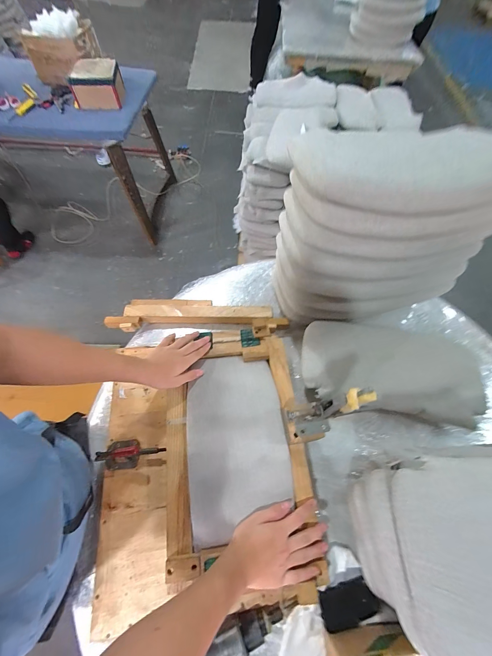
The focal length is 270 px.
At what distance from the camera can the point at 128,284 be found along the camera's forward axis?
181.3 centimetres

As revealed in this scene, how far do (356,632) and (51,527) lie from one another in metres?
0.519

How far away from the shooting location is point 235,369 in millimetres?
635

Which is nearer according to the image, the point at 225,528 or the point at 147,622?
the point at 147,622

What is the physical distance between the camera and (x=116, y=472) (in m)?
0.560

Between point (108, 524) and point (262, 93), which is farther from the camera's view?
point (262, 93)

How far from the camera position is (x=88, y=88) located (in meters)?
1.435

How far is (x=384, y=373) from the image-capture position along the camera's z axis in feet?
2.101

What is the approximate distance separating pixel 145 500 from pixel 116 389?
0.825 feet

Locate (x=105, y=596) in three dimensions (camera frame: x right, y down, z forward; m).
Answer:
(-0.251, 0.478, 0.472)

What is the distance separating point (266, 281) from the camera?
2.742ft

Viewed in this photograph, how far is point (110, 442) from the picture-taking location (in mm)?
591

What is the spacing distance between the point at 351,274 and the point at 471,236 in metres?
0.240

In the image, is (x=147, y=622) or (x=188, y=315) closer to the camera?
(x=147, y=622)

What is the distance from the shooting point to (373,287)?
602 millimetres

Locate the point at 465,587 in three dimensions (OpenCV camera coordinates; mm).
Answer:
(211, 249, 255)

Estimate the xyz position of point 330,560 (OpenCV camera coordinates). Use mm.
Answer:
(161, 445, 508)

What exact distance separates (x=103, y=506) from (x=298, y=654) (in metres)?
0.434

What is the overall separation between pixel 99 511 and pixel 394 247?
80.4cm

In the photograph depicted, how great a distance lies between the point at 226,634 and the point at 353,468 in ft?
1.229

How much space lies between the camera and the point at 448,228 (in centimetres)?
50.6

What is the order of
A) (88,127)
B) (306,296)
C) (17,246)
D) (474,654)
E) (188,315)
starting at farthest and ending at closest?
1. (17,246)
2. (88,127)
3. (188,315)
4. (306,296)
5. (474,654)

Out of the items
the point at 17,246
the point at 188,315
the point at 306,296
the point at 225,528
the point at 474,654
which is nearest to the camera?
the point at 474,654
